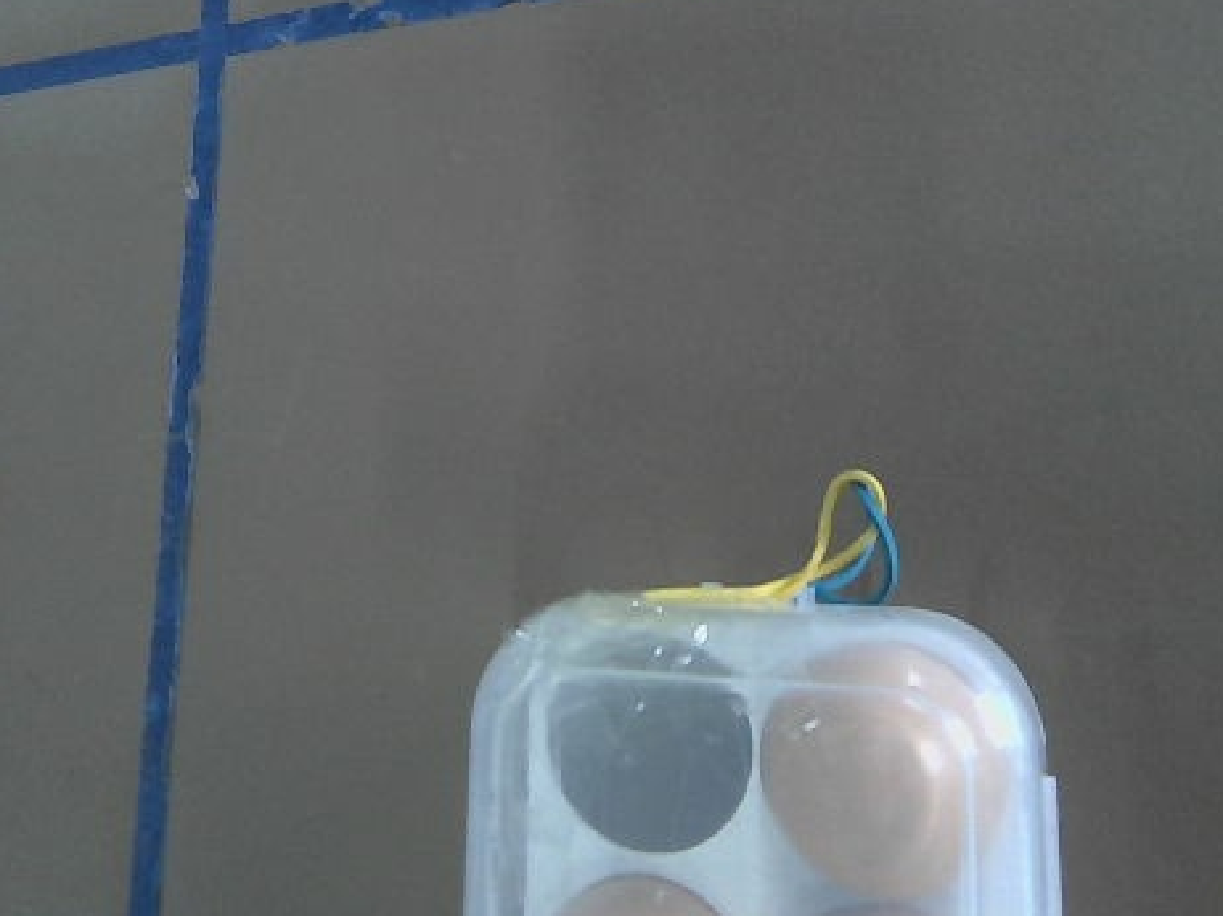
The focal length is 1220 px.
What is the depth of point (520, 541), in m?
0.299
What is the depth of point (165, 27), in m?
0.371
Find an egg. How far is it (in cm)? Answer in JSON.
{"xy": [882, 755], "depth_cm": 21.4}
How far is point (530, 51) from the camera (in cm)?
32.3
